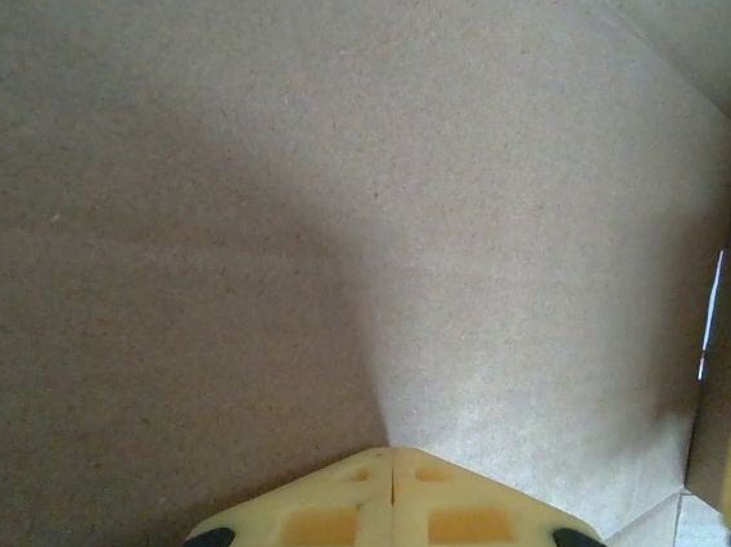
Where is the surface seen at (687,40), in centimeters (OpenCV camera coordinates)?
(9.6, -6.9, 14.9)

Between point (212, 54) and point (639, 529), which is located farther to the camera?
point (639, 529)

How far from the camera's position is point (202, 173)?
0.211ft

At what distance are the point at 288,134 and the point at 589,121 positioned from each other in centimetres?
8.5

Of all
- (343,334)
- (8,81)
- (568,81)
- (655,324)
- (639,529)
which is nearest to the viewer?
(8,81)

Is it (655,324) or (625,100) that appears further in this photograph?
(655,324)

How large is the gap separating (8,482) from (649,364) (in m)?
0.18

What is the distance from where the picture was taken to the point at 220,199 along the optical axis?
6.6 centimetres

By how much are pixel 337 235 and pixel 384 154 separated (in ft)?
0.06

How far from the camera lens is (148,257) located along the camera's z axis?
62mm

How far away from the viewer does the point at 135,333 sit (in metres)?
0.06

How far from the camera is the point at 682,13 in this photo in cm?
14.2

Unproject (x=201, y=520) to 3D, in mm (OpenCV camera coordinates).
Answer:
(-23, 35, 71)

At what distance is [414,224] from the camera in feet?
0.30

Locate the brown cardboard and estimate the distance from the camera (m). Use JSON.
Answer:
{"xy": [357, 171], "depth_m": 0.081}

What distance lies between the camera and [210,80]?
6.4 centimetres

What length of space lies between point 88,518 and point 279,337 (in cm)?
3.3

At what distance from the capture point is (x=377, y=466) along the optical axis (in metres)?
0.08
